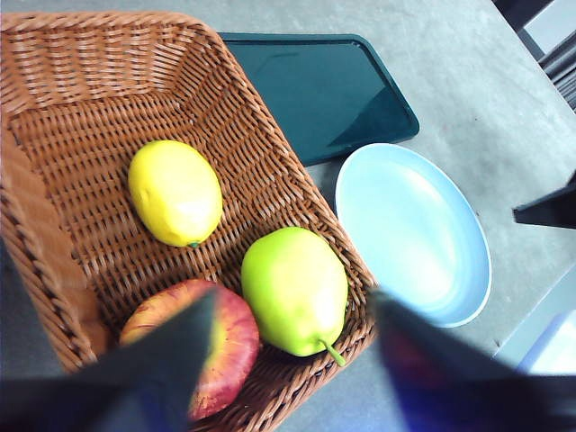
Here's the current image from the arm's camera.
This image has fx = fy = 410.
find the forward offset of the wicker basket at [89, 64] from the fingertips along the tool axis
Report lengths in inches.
Around 8.6in forward.

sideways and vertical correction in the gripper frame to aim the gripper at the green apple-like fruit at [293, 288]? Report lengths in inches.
You'd move 0.1in left and 2.2in down.

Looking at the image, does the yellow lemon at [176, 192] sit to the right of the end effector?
no

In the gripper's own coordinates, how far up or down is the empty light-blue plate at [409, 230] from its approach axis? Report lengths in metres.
Shift 0.097m down.

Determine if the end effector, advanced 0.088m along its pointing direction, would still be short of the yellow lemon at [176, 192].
yes

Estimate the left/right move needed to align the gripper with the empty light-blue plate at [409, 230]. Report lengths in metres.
About 0.123m right, I think.

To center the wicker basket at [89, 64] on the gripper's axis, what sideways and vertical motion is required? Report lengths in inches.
Shift 6.0in left and 2.8in up.

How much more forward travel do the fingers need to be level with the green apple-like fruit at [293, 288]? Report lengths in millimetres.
Something like 112mm.

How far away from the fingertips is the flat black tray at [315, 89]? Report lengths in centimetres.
My estimate: 38.1cm.

